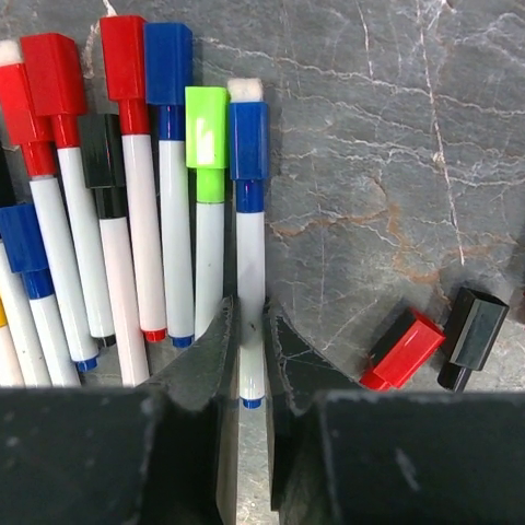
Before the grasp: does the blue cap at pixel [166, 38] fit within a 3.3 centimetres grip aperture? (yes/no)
Yes.
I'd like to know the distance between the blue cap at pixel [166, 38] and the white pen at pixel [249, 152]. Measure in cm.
Straight line: 4.1 centimetres.
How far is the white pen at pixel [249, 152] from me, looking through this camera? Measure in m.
Maybe 0.127 metres.
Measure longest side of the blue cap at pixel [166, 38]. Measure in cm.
Looks like 2.3 centimetres.
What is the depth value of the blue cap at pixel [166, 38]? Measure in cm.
About 12.3 centimetres.
